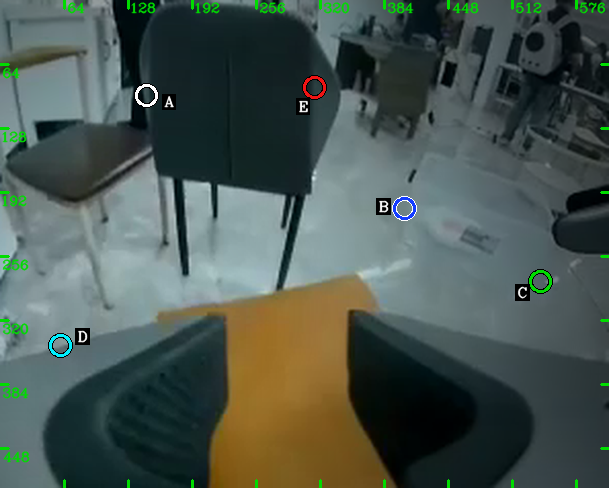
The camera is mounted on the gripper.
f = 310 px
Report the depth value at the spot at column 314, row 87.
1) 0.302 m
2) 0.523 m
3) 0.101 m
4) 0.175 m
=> 2)
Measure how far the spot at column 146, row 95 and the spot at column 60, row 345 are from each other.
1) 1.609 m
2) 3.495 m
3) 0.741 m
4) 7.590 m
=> 3)
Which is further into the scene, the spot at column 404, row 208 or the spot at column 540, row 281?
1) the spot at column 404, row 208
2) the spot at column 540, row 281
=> 1)
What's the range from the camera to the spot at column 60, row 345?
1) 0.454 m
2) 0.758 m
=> 2)
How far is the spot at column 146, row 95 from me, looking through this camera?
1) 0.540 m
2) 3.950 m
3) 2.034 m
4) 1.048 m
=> 1)
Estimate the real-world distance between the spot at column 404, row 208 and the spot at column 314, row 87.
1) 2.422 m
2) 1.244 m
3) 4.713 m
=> 2)
